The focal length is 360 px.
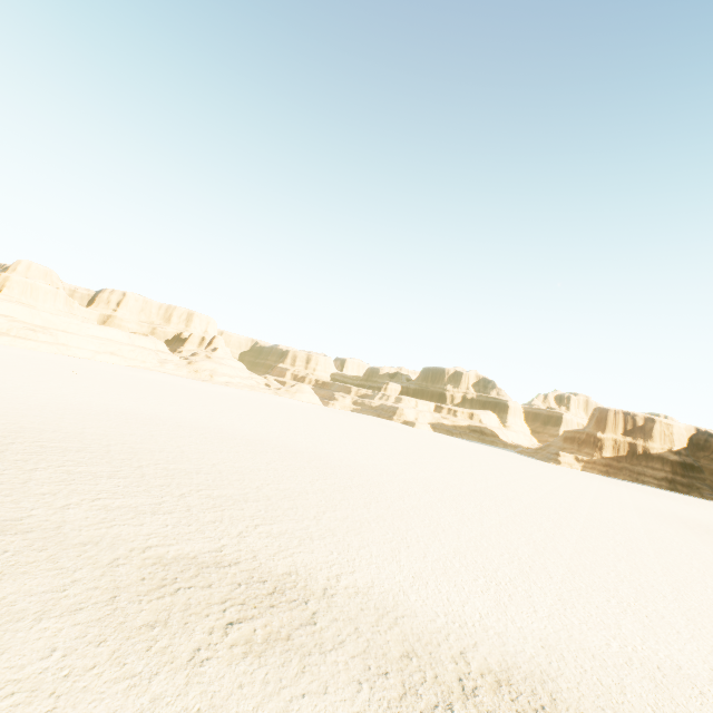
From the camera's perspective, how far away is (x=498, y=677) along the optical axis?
7594 mm

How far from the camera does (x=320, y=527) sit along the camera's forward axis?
44.7 ft

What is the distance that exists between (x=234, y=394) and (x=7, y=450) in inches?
2365

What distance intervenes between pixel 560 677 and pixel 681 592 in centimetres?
1247

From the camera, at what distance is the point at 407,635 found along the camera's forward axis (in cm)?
831

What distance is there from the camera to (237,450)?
2342 centimetres

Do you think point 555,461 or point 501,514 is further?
point 555,461

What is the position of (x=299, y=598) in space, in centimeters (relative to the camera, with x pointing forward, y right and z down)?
(879, -141, 597)

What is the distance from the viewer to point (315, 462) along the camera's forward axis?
82.3 feet

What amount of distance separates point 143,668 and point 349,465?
848 inches

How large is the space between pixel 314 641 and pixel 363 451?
92.7ft

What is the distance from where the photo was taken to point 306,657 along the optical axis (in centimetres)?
695

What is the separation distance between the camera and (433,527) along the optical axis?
16703mm

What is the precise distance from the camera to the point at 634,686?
27.3ft

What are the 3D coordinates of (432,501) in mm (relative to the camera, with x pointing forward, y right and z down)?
(21516, 4606, 8774)

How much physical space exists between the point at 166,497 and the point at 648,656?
1569cm

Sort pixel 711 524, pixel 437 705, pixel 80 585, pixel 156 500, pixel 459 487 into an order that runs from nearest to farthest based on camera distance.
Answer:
pixel 437 705 → pixel 80 585 → pixel 156 500 → pixel 459 487 → pixel 711 524

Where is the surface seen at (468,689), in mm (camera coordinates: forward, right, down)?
(7082, 2224, 6606)

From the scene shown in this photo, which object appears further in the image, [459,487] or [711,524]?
[711,524]

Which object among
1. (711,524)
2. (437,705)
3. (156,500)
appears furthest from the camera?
(711,524)

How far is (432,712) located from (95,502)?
1111 centimetres

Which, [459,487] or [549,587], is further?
[459,487]

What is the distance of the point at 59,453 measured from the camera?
1520 centimetres
